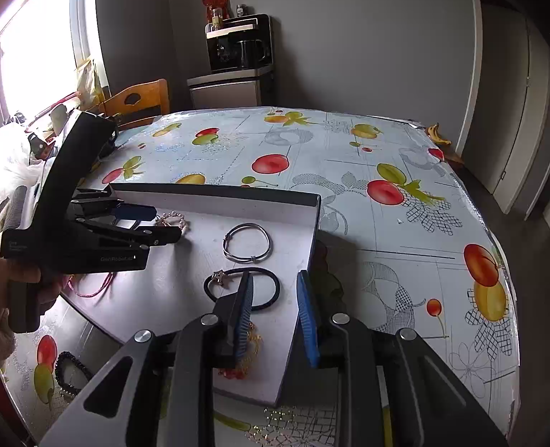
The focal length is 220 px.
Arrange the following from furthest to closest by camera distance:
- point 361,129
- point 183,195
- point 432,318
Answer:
point 361,129, point 183,195, point 432,318

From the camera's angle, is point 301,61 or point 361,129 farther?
point 301,61

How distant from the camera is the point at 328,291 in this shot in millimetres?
170

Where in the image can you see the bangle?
[246, 243]

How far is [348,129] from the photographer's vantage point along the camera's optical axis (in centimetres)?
40.6

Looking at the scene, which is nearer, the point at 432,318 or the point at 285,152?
the point at 432,318

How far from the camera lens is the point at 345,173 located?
0.943 ft

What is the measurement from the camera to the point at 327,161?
12.28 inches

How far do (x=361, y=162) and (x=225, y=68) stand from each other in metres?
1.262

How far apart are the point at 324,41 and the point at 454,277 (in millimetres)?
1322

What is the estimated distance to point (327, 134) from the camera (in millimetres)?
388

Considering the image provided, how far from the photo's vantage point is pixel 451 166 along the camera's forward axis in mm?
848

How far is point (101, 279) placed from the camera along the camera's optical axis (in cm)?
18.3

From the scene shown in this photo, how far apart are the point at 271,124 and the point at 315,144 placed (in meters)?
0.131

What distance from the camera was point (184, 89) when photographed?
129.4 cm

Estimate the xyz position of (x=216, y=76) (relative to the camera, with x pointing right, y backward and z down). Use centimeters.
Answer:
(-29.3, -90.0, -73.9)

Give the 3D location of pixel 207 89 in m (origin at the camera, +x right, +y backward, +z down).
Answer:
(-0.343, -0.934, -0.681)

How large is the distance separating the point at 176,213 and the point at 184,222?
2.4 centimetres
